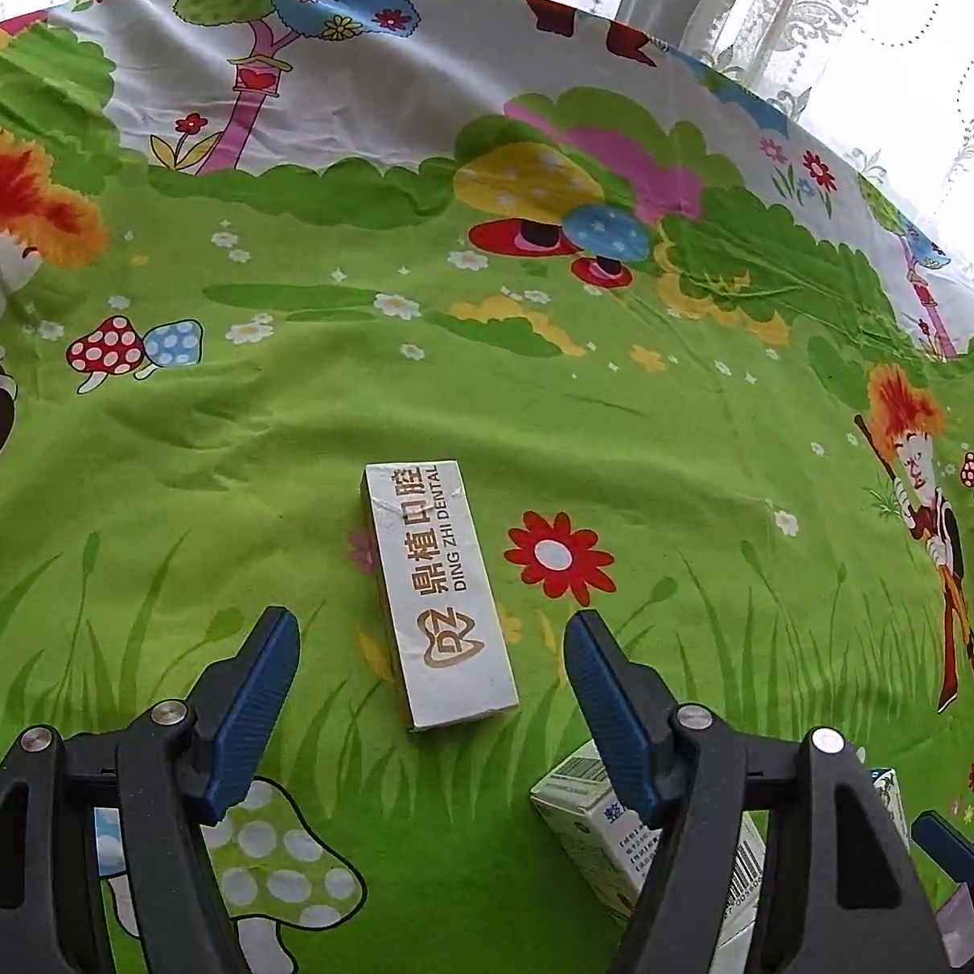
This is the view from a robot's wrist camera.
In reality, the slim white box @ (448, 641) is 3.0 cm wide.
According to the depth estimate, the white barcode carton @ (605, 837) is 8.8 cm from the camera.
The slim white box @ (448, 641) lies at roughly 12.9 cm from the camera.
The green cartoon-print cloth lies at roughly 19.7 cm from the camera.
